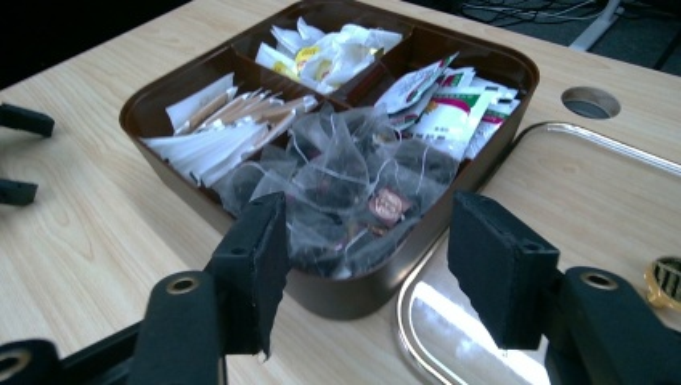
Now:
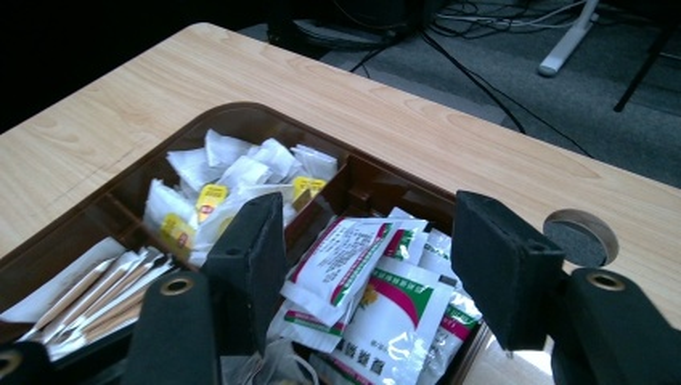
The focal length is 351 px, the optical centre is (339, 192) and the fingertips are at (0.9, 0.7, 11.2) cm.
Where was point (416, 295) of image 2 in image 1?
[468, 99]
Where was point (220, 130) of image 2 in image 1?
[307, 20]
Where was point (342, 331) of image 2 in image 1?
[413, 122]
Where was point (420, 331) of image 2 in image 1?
[470, 116]
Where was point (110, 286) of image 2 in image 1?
[235, 106]
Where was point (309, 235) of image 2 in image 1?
[378, 89]
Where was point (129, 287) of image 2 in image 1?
[249, 107]
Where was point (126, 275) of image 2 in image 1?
[245, 100]
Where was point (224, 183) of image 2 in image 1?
[316, 46]
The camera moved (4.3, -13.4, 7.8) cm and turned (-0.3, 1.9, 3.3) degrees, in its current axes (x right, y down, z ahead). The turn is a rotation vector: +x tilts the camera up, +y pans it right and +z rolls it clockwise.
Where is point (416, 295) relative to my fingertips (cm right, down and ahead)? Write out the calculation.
In image 1: (468, 99)
Lens distortion: small
Corrected for the turn = (468, 99) rotated by (0.3, -1.9, -3.3) degrees = (450, 91)
Shift in y = 91 − 295 = -204 px
Pixels from centre = 91 − 192 = -101 px
Depth = (focal length × move down − pixels from centre × move ahead) ÷ shift = (351 × (-13.4) − (-101) × 7.8) ÷ (-204) = (-4703.4 − (-787.8)) ÷ (-204) = -3915.6 ÷ (-204) = 19.2 cm
Right of the camera = (x − centre x) × depth ÷ focal length = (416 − 339) × 19.2 ÷ 351 = 4.2 cm
Down from the camera = (y − centre y) × depth ÷ focal length = (295 − 192) × 19.2 ÷ 351 = 5.6 cm
Offset = (right, down, depth) − fingertips = (4.2, 5.6, 19.2) − (0.9, 0.7, 11.2) = (3.3, 4.9, 8.0) cm
Between the fingers? no
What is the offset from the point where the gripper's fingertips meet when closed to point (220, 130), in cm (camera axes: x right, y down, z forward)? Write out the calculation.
In image 1: (307, 20)
Lens distortion: small
Corrected for the turn = (307, 20) rotated by (0.3, -1.9, -3.3) degrees = (285, 19)
Shift in y = 19 − 130 = -111 px
Pixels from centre = 19 − 192 = -173 px
Depth = (focal length × move down − pixels from centre × move ahead) ÷ shift = (351 × (-13.4) − (-173) × 7.8) ÷ (-111) = (-4703.4 − (-1349.4)) ÷ (-111) = -3354 ÷ (-111) = 30.2 cm
Right of the camera = (x − centre x) × depth ÷ focal length = (220 − 339) × 30.2 ÷ 351 = -10.2 cm
Down from the camera = (y − centre y) × depth ÷ focal length = (130 − 192) × 30.2 ÷ 351 = -5.3 cm
Offset = (right, down, depth) − fingertips = (-10.2, -5.3, 30.2) − (0.9, 0.7, 11.2) = (-11.1, -6.0, 19.0) cm
Between the fingers? no
